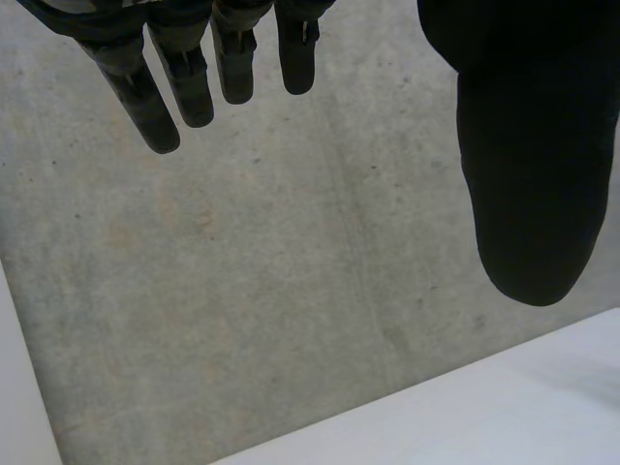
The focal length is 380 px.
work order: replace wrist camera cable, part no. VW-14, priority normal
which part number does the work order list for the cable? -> VW-14
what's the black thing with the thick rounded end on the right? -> it looks like the thumb of the robot's hand.
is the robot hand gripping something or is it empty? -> it looks empty, with nothing between the fingers and thumb.
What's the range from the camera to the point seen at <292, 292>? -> 0.690 meters
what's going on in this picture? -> a dark robotic hand hangs over a mottled grey, concrete-like surface with plain white areas along the edges.
